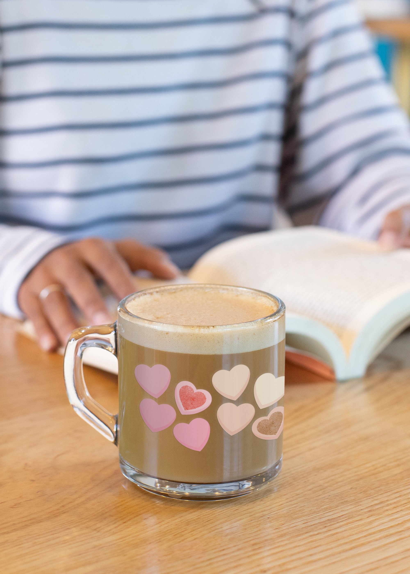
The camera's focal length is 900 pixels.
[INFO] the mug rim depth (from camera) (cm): 42
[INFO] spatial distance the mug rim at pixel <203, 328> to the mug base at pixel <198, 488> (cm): 8
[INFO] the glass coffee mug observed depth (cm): 43
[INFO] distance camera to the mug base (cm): 44
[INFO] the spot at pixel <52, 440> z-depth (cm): 51
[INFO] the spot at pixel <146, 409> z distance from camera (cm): 44
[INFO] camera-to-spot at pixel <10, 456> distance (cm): 49
